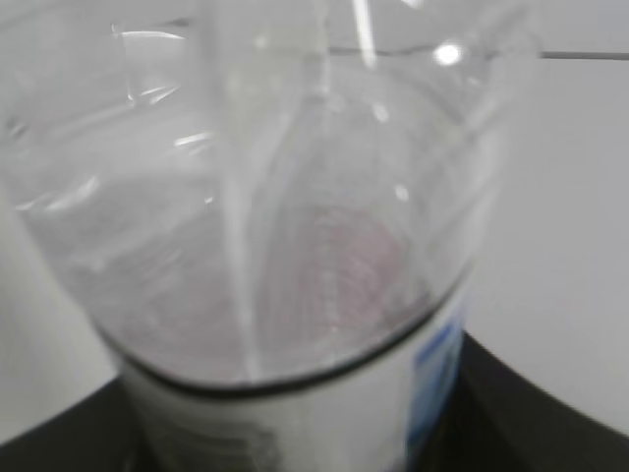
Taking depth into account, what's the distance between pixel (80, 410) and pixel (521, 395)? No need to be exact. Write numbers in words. seven centimetres
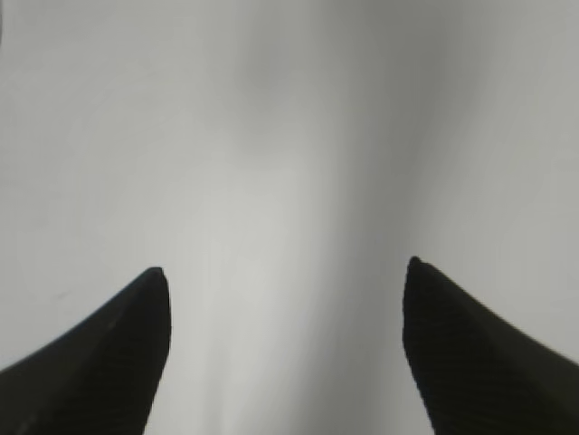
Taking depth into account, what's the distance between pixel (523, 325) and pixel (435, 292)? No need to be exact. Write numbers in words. nineteen centimetres
